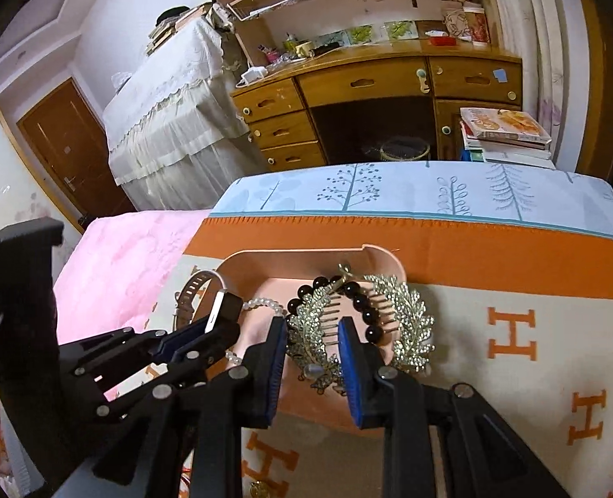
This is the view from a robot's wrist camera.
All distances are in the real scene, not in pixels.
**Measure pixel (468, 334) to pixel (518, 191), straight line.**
19.5 cm

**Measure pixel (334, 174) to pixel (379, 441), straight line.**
32.8 cm

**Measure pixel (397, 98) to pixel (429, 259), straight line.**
89.8 cm

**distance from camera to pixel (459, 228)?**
22.1 cm

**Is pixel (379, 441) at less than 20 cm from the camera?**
yep

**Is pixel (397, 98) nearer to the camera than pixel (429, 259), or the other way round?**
pixel (429, 259)

